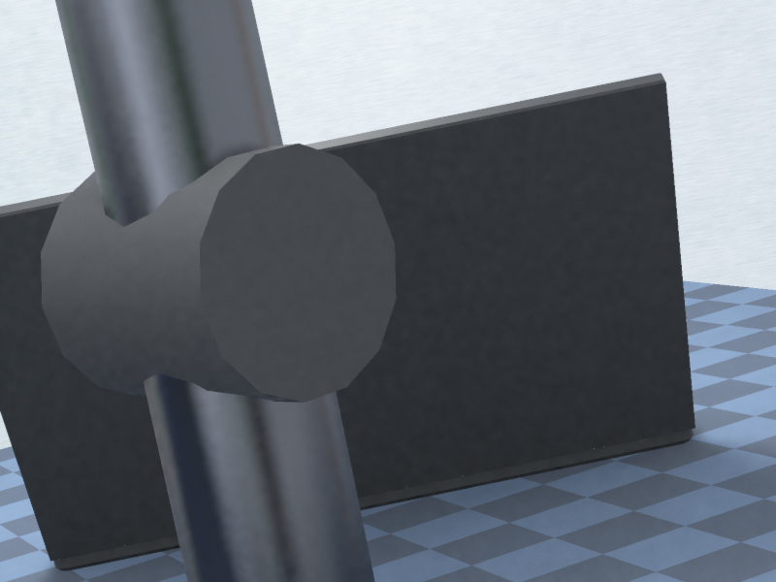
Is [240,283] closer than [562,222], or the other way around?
[240,283]

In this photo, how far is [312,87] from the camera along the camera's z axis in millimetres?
3339

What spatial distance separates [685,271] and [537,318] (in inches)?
97.67

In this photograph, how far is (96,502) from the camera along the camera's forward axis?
0.962m

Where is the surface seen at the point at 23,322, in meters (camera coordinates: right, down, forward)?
(-0.156, 0.014, 0.901)

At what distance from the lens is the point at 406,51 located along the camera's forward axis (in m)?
3.330

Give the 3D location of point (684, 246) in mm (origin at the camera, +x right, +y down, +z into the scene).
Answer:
(477, -71, 3376)

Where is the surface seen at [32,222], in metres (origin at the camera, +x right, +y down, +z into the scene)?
(-0.148, -0.028, 0.873)

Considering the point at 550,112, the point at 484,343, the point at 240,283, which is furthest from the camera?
the point at 484,343

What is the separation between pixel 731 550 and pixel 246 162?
0.310 meters

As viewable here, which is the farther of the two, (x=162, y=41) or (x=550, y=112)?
(x=550, y=112)

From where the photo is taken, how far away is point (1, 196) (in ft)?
11.055

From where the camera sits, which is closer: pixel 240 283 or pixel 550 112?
pixel 240 283

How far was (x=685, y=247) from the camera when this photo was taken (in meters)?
3.377

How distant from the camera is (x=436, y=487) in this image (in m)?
0.984

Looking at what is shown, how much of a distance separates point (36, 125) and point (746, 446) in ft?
8.266

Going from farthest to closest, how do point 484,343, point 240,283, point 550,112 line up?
point 484,343, point 550,112, point 240,283

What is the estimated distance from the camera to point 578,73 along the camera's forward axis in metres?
3.333

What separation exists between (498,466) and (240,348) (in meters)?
0.404

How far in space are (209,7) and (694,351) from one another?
0.633m

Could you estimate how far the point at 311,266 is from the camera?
0.613m

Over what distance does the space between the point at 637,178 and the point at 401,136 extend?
10.7 cm

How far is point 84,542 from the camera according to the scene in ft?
3.198
